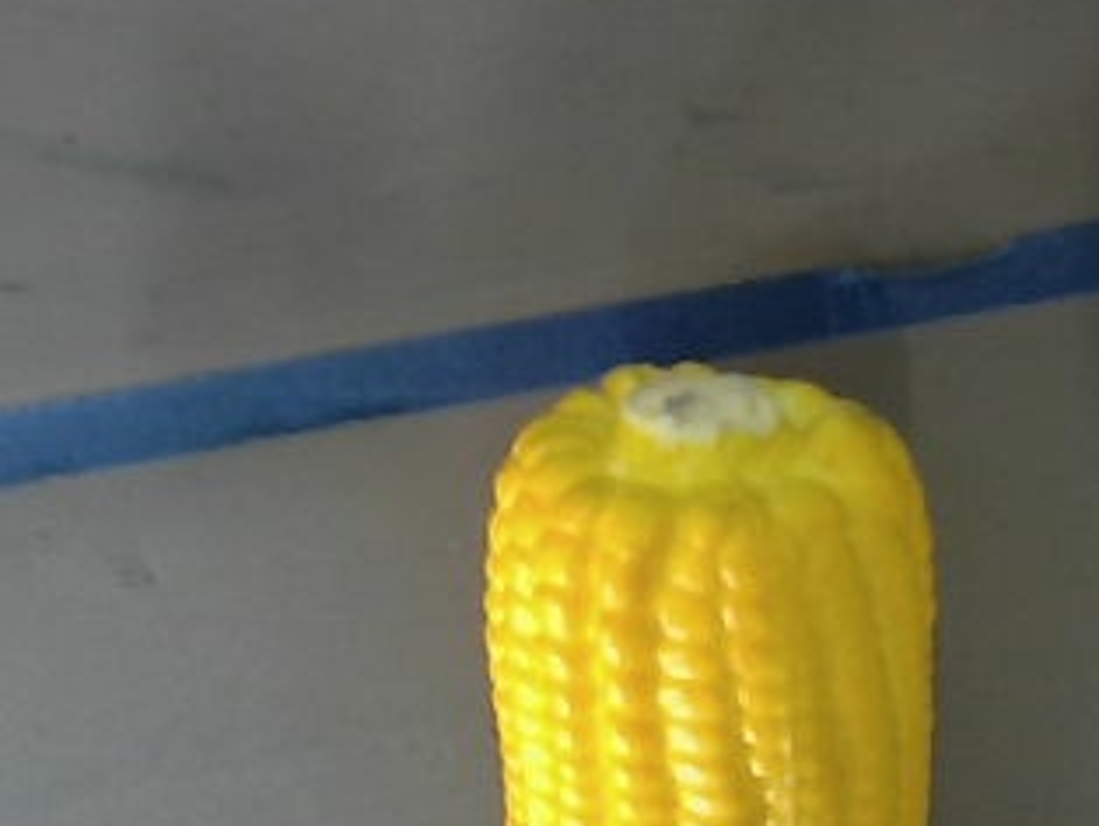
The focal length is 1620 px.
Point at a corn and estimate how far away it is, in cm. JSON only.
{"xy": [712, 568], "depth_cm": 16.9}
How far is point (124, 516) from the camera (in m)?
0.20
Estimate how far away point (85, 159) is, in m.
0.18
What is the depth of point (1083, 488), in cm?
22.0
